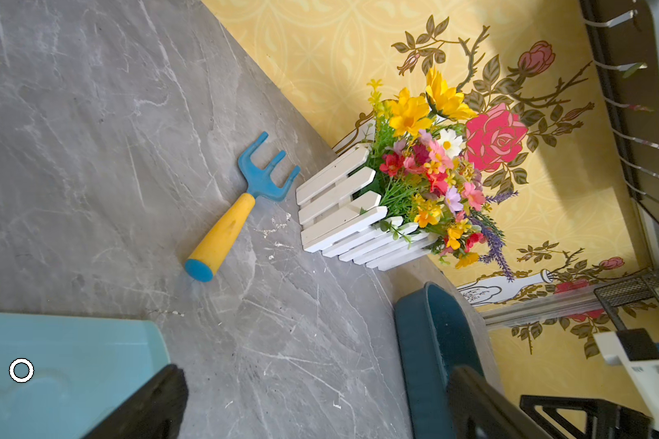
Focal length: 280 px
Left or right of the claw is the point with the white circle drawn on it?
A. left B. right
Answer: A
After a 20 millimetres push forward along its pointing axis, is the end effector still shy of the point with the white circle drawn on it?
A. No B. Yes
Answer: B
